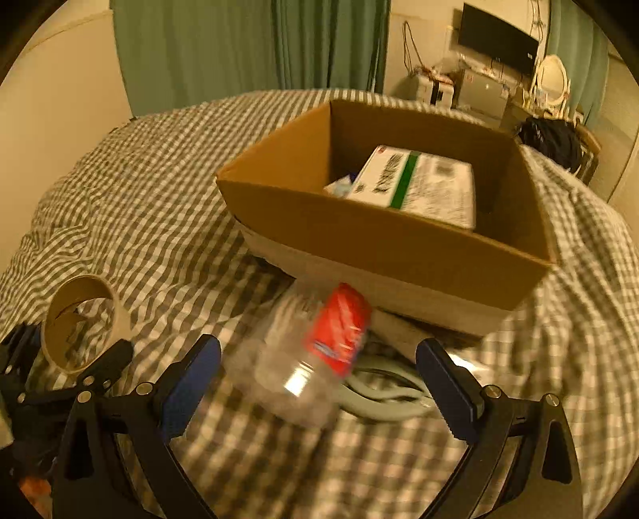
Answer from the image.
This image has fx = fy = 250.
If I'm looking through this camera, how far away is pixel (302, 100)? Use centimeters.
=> It's 44.3 cm away.
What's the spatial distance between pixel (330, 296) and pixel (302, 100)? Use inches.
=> They're about 18.7 in apart.
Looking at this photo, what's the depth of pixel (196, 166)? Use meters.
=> About 0.342 m.
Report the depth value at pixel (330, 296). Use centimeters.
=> Approximately 16.0 cm.
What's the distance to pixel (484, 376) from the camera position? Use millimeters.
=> 146 mm.
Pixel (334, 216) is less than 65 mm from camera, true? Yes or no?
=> No
